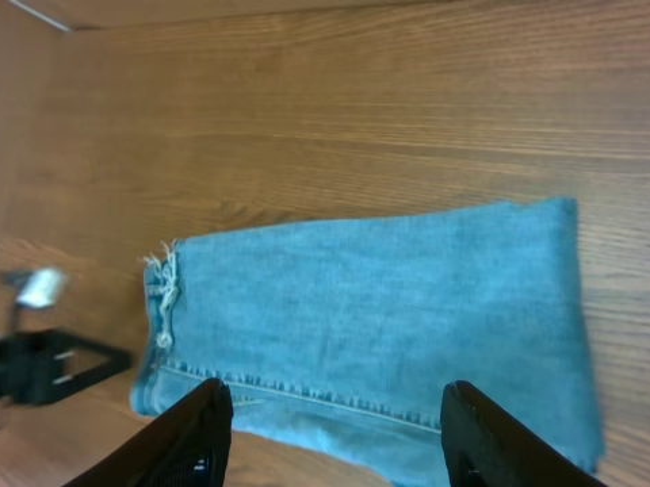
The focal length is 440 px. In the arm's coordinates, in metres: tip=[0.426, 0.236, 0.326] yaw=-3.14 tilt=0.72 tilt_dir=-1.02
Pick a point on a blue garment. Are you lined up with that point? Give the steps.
Blue garment: at (340, 313)
Spot straight below the gripper: (488, 340)
Gap right in the image ≈ -0.140 m
Gap up in the image ≈ 0.023 m
Image right, in the arm's axes = (cos(yaw), sin(yaw)) = (cos(-3.14), sin(-3.14)) = (-1.000, -0.002)
Image up, in the arm's axes = (-sin(yaw), cos(yaw)) = (0.002, -1.000)
Move = gap right · image right + gap up · image up = -0.140 · (-1.000, -0.002) + 0.023 · (0.002, -1.000) = (0.140, -0.023) m
Target = tip + move = (0.426, 0.236) + (0.140, -0.023) = (0.566, 0.213) m
Length of the move = √(0.140² + (-0.023)²) = 0.142 m
Lined up (within 0.02 m)? 0.142 ≥ 0.02, so no
